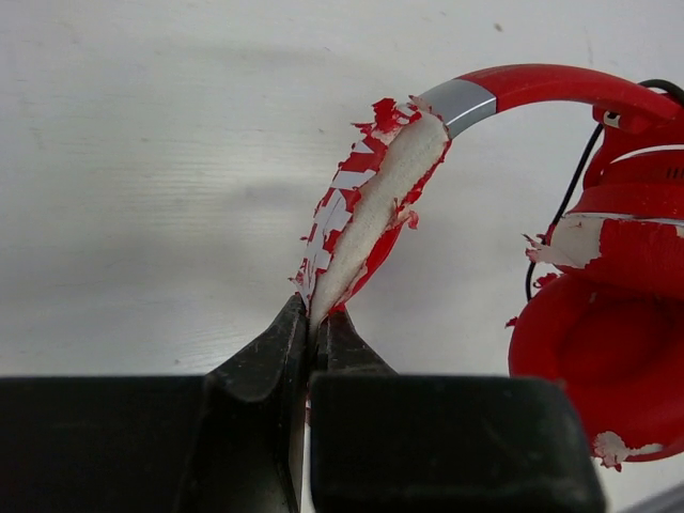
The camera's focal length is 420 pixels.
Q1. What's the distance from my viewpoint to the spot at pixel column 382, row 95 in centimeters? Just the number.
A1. 30.9

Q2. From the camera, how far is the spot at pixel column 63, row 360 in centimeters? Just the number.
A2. 24.1

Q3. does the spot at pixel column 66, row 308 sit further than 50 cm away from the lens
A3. No

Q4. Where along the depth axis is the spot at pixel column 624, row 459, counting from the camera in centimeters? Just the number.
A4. 15.0

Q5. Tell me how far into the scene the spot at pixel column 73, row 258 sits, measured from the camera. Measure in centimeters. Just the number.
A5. 24.0

